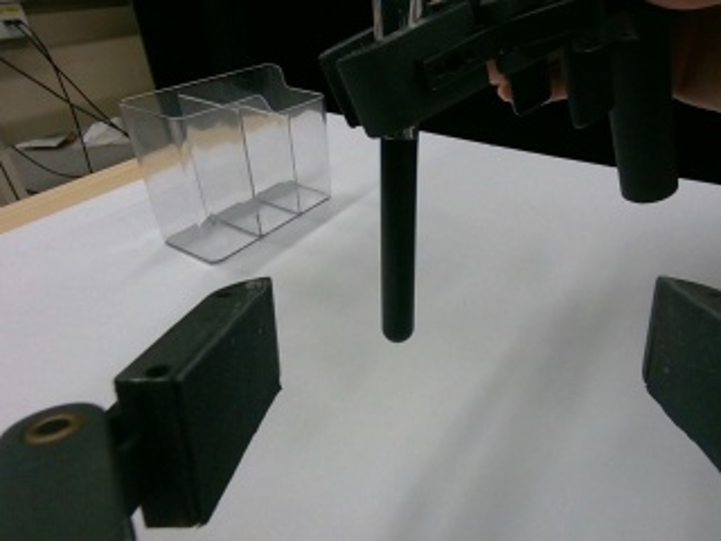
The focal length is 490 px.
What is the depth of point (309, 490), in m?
0.207
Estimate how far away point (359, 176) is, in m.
0.469
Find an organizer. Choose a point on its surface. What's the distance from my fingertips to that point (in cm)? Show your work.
Where the fingertips would meet: at (465, 302), depth ≈ 11.4 cm
Organizer: at (226, 129), depth ≈ 30.6 cm
Forward = object depth − fingertip depth = 30.6 − 11.4 = 19.2 cm
Right of the fingertips ≈ -13.4 cm
Down from the fingertips ≈ -9.6 cm
Total distance = √(forward² + right² + down²) = √(19.2² + (-13.4)² + (-9.6)²) = 25.3 cm
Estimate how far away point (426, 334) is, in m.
0.290
